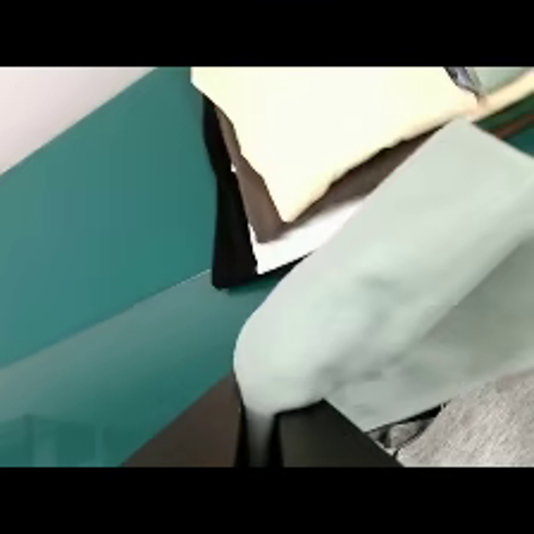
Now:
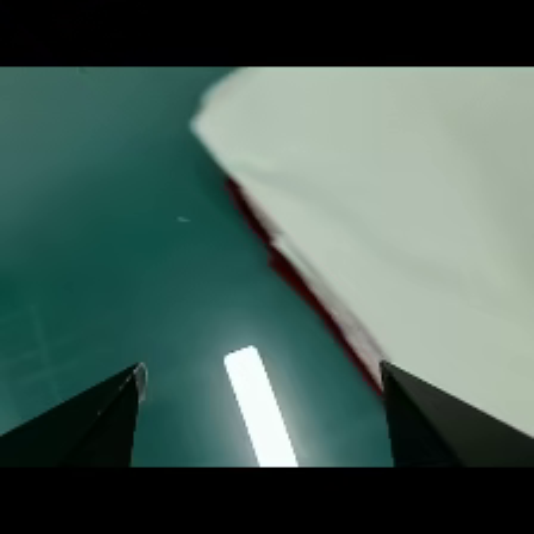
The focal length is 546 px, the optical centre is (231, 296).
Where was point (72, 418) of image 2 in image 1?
on the gripper
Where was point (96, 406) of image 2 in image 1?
on the gripper
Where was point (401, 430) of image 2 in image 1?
on the gripper
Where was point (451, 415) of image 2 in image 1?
on the gripper
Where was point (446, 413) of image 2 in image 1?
on the gripper
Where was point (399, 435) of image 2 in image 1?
on the gripper
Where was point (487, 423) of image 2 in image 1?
on the gripper
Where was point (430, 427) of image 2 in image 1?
on the gripper
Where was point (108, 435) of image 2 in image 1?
on the gripper
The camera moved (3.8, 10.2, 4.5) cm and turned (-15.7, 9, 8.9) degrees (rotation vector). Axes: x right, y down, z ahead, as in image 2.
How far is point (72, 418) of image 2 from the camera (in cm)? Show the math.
Same point in image 1: it moves with the camera, so can't triangulate
Depth ~ 12.8 cm
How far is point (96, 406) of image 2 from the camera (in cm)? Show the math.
Same point in image 1: it moves with the camera, so can't triangulate
Depth ~ 13.5 cm
